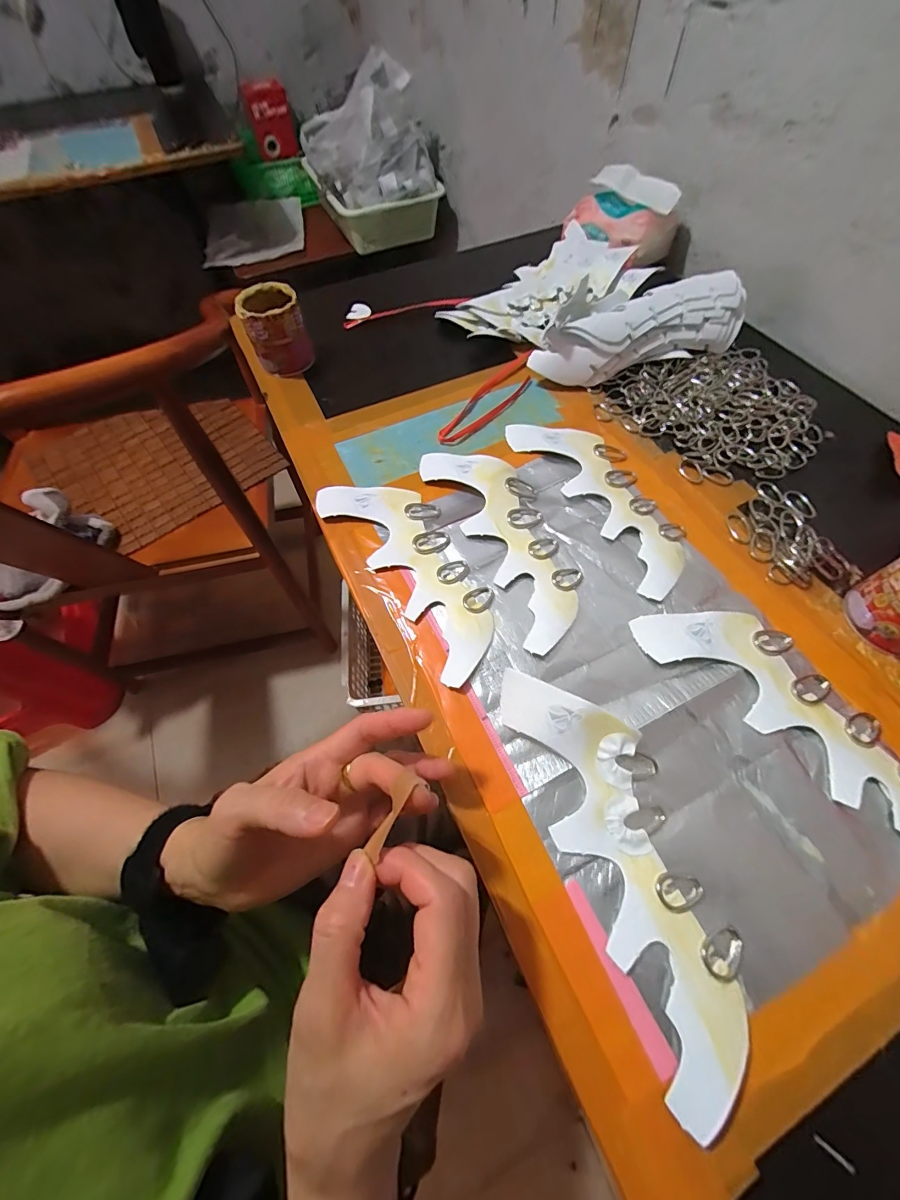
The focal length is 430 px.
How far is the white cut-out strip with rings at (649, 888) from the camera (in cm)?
26.3
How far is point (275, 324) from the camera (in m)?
0.467
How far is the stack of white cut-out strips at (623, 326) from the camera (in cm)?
47.5
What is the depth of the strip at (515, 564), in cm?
38.0
